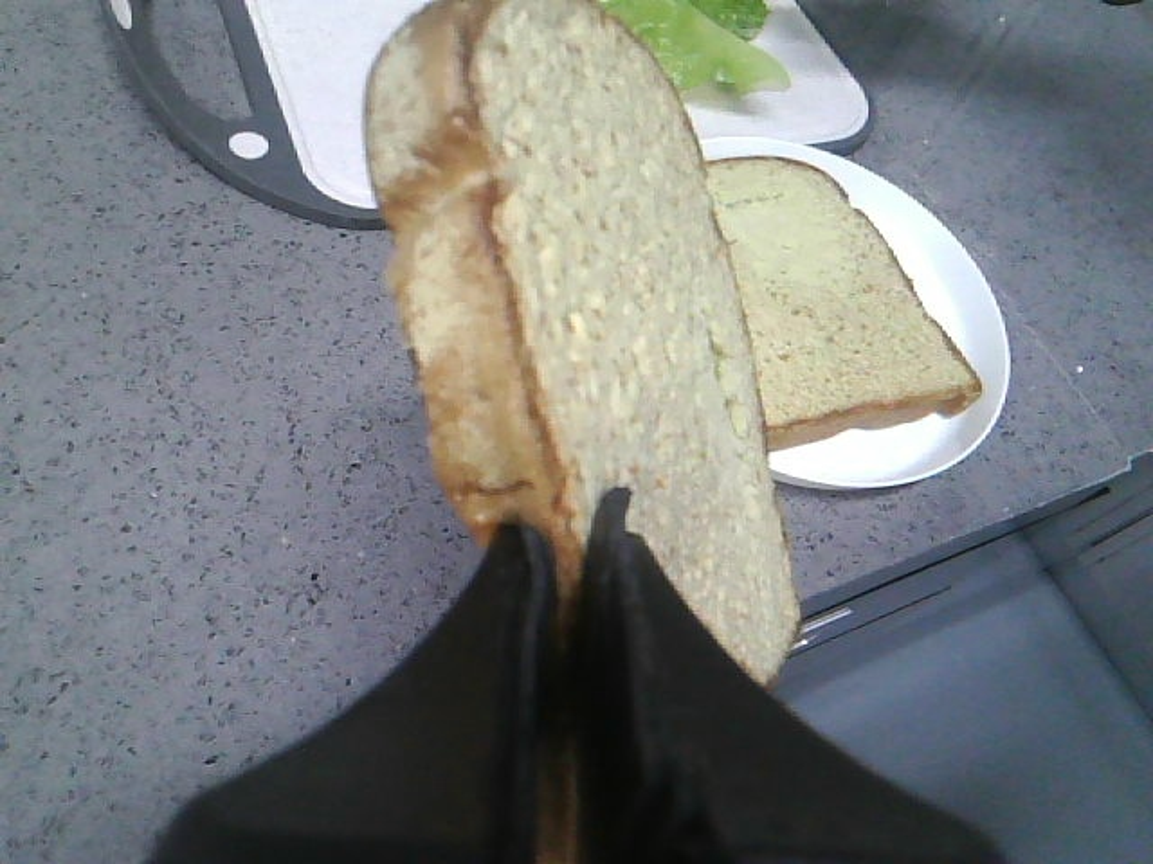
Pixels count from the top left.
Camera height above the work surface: 28.5 centimetres
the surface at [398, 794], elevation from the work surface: 22.2 centimetres
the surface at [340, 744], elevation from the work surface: 21.5 centimetres
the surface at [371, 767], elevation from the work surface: 21.8 centimetres
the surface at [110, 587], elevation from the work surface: 0.0 centimetres
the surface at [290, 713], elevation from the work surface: 0.0 centimetres
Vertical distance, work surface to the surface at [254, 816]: 22.4 centimetres
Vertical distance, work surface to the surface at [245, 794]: 22.1 centimetres
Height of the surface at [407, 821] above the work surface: 22.5 centimetres
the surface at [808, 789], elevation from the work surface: 22.4 centimetres
